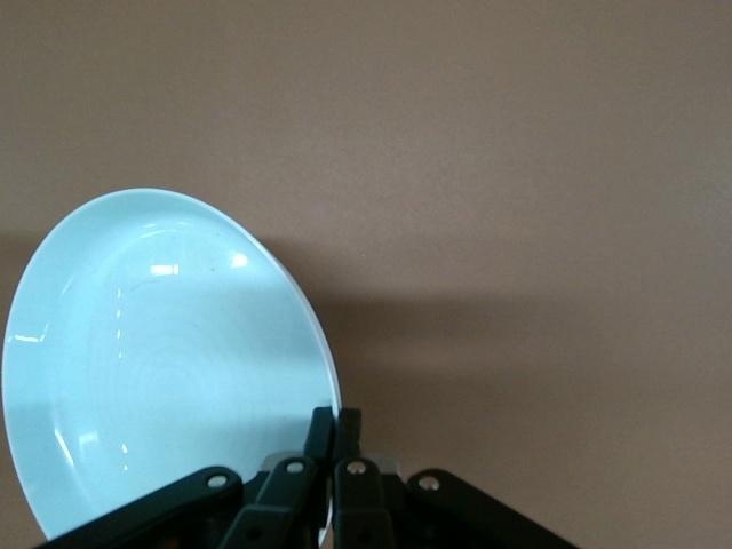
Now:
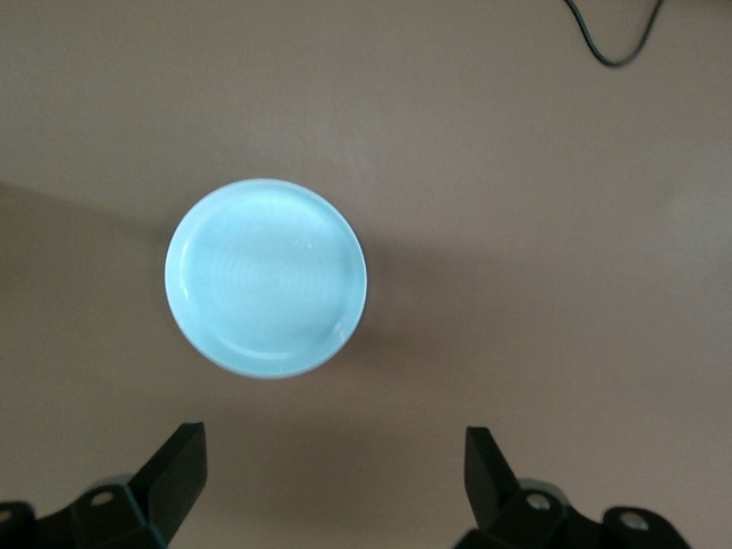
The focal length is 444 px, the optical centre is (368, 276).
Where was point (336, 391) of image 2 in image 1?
hidden
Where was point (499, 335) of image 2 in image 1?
[546, 305]
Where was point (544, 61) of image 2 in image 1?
out of view
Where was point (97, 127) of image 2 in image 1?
out of view
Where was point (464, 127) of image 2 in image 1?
[433, 24]
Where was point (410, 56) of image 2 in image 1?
out of view
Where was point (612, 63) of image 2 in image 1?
out of view
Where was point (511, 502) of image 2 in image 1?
on the gripper
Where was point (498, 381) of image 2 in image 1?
[559, 374]
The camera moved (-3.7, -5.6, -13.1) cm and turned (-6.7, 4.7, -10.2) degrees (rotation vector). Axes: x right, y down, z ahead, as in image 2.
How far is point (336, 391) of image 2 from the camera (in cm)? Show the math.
In image 1: hidden, so can't triangulate
Depth: about 45.0 cm
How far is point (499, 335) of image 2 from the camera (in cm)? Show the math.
In image 1: (546, 305)
Lens distortion: small
Corrected for the turn = (546, 305) rotated by (6.7, -4.7, 10.2) degrees = (501, 280)
Shift in y = 280 - 335 = -55 px
Pixels from centre = 280 - 276 = 4 px
Depth = (focal length * move down - pixels from centre * move ahead) / shift = (444 * (-5.6) - 4 * (-13.1)) / (-55) = (-2486.4 - (-52.4)) / (-55) = -2434 / (-55) = 44.3 cm
